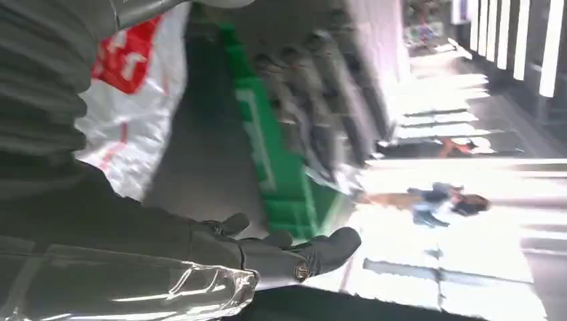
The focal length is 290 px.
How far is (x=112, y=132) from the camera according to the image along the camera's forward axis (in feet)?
0.866

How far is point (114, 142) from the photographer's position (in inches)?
10.51

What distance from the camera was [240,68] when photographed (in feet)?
1.414

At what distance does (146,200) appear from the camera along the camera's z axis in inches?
11.92

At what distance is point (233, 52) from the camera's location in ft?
1.377

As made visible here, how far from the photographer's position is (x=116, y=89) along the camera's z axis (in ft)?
0.857

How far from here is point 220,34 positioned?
1.315ft

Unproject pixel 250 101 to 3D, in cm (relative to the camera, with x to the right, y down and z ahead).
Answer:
(-5.2, -9.4, 45.0)

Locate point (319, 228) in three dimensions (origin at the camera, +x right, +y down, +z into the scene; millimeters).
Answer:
(66, 123, 542)

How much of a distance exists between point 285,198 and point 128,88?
0.992ft

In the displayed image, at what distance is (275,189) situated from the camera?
0.505 meters

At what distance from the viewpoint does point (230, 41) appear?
1.358 feet

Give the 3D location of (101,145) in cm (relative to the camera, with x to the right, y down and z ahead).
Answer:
(-16.2, -1.5, 25.5)
